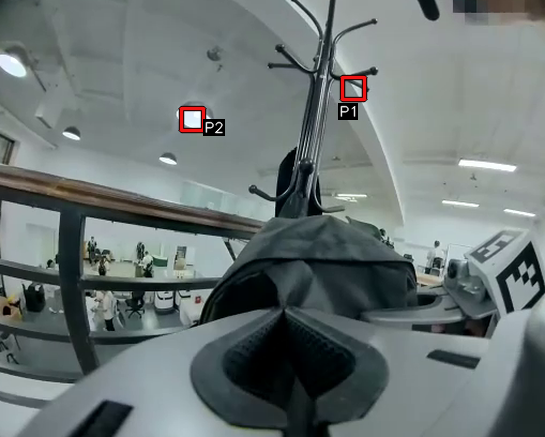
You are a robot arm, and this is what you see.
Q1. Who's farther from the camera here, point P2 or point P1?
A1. In terms of distance to the camera, between point P2 and point P1 the larger belongs to point P2.

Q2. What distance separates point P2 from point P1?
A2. A string stretched from point P2 to point P1 would measure 190.0 cm.

